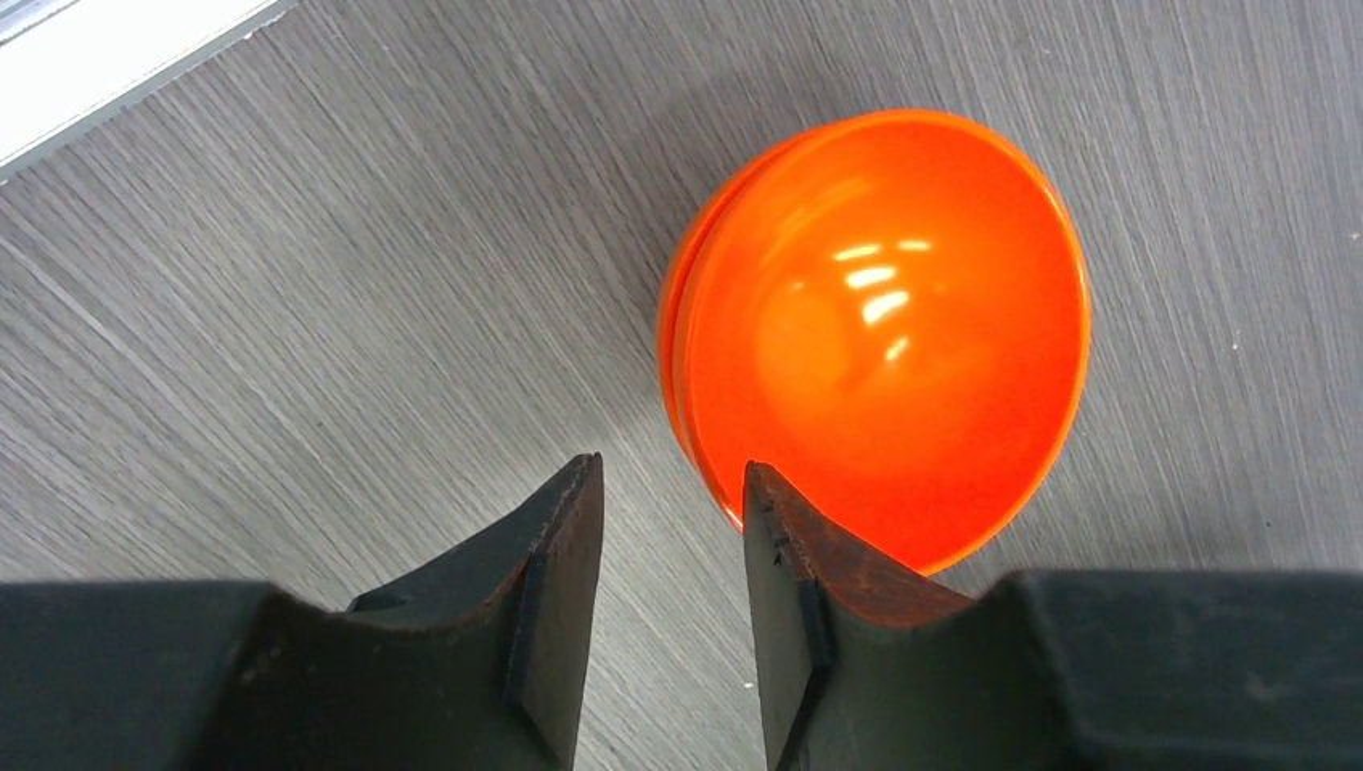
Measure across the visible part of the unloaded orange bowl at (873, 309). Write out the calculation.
Real span ~ 11.1 cm
Edge pixels: (667, 277), (1082, 380)
Apparent span = sqrt((1082 - 667)**2 + (380 - 277)**2) = 428 px
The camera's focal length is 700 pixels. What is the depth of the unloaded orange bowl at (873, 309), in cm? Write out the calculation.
Distance = focal length * real span / apparent span = 700 * 11.1 / 428 = 18.2 cm
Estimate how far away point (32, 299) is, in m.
0.18
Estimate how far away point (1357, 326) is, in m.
0.32
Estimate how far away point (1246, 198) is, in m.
0.28
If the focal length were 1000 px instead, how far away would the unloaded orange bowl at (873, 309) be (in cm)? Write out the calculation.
Distance = focal length * real span / apparent span = 1000 * 11.1 / 428 = 25.9 cm
